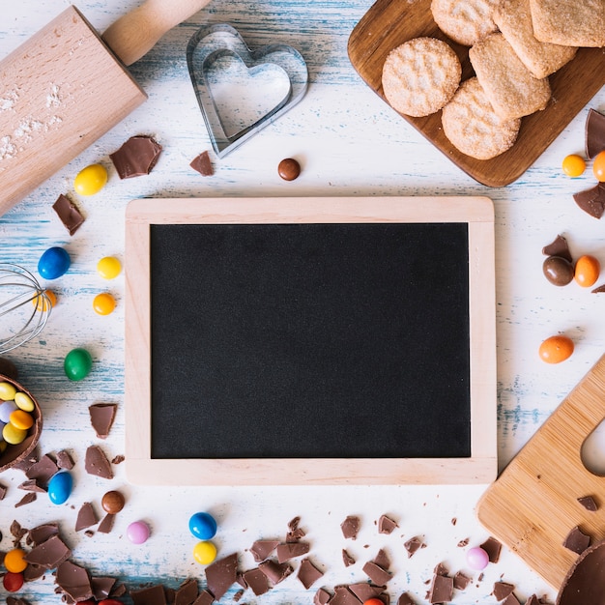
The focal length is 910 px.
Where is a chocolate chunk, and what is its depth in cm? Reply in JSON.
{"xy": [136, 157], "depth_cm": 51.2}
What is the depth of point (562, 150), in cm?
51.4
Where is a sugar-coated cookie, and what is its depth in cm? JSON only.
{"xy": [476, 124], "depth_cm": 48.9}
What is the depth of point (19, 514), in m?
0.527
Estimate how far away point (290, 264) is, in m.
0.503
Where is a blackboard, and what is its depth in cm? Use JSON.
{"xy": [311, 337], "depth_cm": 50.5}
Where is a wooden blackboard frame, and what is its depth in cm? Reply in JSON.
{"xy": [310, 466], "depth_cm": 50.5}
